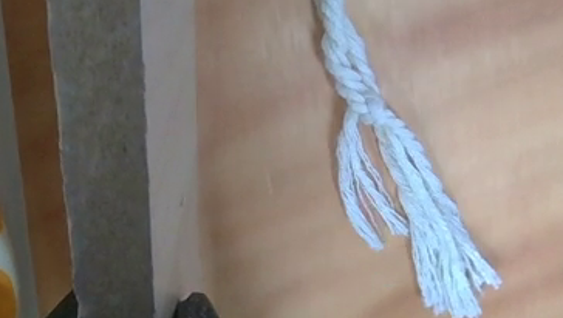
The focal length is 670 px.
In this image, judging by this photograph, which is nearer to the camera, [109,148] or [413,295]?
[109,148]

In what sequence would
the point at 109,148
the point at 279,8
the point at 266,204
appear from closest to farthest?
the point at 109,148 → the point at 279,8 → the point at 266,204

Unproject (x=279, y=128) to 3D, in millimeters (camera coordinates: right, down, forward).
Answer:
(-2, -10, 244)

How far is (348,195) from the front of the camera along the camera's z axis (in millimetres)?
253

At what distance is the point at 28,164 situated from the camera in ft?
0.774

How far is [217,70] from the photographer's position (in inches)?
9.27

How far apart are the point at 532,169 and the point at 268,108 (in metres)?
0.096

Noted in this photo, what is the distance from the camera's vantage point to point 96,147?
0.092m

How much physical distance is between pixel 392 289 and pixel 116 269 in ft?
0.608

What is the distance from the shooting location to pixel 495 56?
24.1cm

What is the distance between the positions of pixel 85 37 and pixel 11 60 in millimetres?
156

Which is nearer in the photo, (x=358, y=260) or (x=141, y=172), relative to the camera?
(x=141, y=172)

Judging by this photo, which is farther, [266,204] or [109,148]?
[266,204]

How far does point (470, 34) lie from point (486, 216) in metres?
0.067

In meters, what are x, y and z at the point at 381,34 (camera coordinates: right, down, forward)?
(0.032, -0.041, 0.236)

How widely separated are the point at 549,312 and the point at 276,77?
0.141m

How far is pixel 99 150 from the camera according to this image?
0.092 m

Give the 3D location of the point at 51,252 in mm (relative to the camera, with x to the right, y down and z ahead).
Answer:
(-89, 36, 246)

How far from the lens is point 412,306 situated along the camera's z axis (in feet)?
0.884

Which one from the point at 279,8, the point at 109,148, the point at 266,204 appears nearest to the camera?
the point at 109,148

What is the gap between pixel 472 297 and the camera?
0.269 m

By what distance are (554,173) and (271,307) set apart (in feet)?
0.374

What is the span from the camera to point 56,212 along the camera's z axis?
0.243m
